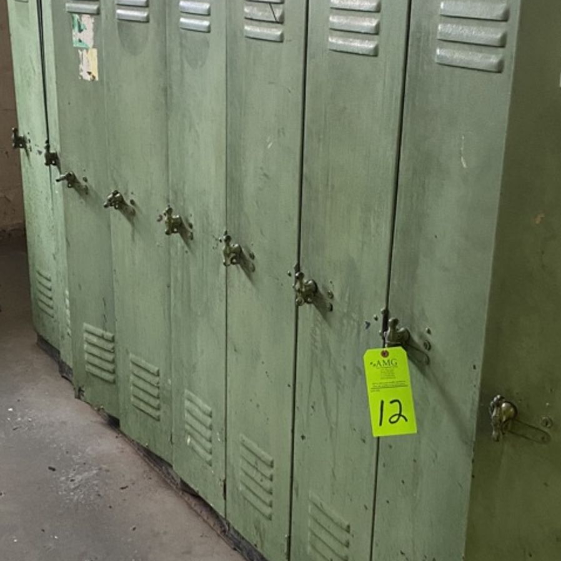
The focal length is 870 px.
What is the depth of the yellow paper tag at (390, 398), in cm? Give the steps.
Edge pixels: (384, 348), (395, 437)
Physical span ≈ 18.5 cm
Span in pixels = sqrt((395 - 384)^2 + (437 - 348)^2) = 90 px
Distance = focal length * physical span / span in pixels = 870 * 18.5 / 90 = 178.8 cm
